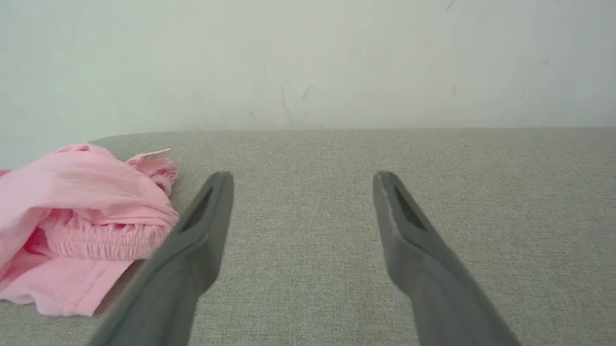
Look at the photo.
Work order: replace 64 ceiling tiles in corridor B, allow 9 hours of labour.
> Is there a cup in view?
No, there's no cup.
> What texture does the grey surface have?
It has a fine, speckled, woven-looking texture.
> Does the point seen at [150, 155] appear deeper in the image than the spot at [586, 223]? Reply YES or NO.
YES
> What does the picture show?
A crumpled pink garment lies at the left on a grey, fabric-like surface in front of a pale wall, with two blurry dark gripper fingers in the foreground.
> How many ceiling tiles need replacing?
64 tiles
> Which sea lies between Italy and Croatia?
The Adriatic Sea lies between Italy and Croatia.
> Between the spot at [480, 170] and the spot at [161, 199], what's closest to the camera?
the spot at [161, 199]
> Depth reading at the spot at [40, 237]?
about 262 millimeters
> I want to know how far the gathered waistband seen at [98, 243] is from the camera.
about 256 millimeters
